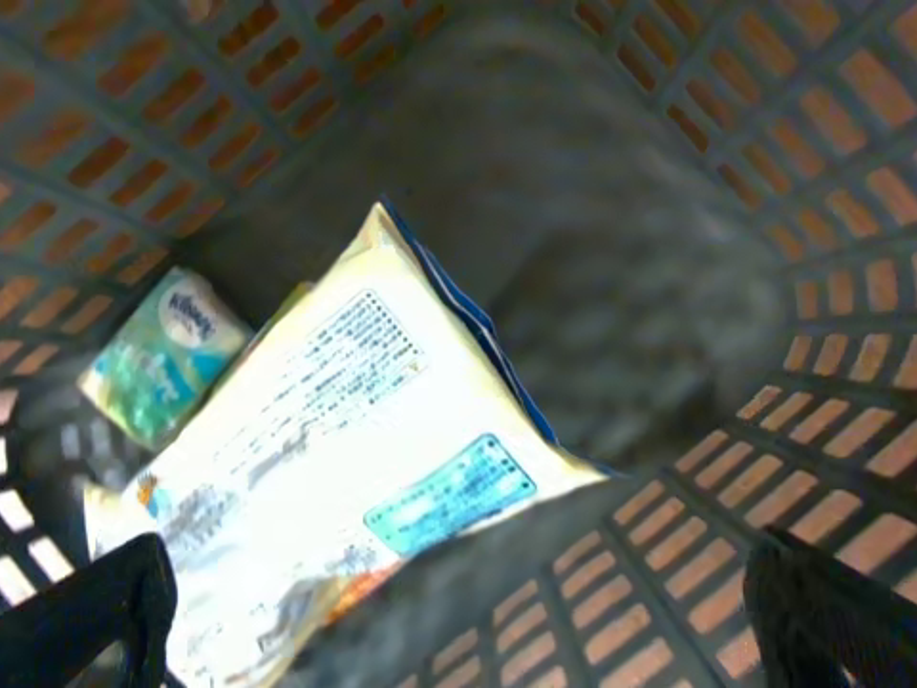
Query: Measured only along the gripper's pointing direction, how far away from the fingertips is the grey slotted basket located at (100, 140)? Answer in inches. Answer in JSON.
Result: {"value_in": 6.1}
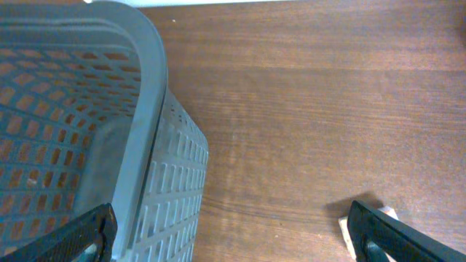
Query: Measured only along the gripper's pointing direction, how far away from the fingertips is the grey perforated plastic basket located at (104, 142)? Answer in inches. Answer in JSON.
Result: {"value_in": 12.8}
